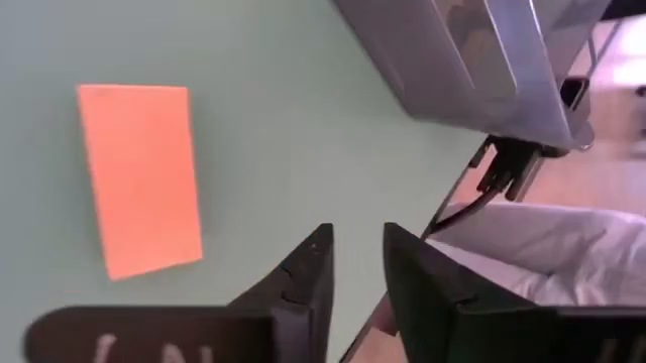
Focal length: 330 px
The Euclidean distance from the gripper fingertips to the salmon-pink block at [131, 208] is 7.2 centimetres.
